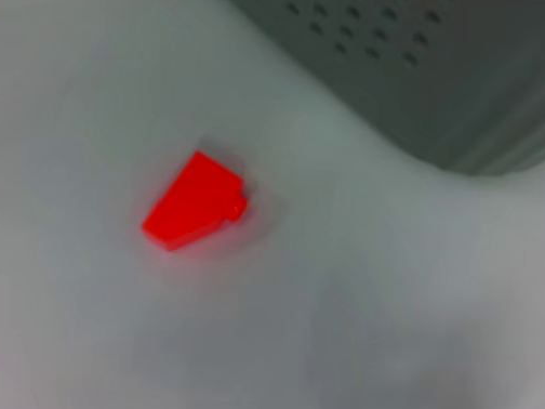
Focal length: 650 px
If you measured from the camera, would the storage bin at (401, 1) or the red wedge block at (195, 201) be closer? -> The storage bin.
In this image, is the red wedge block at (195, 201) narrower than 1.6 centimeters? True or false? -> False.
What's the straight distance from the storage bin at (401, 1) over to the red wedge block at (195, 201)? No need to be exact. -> 10 centimeters.
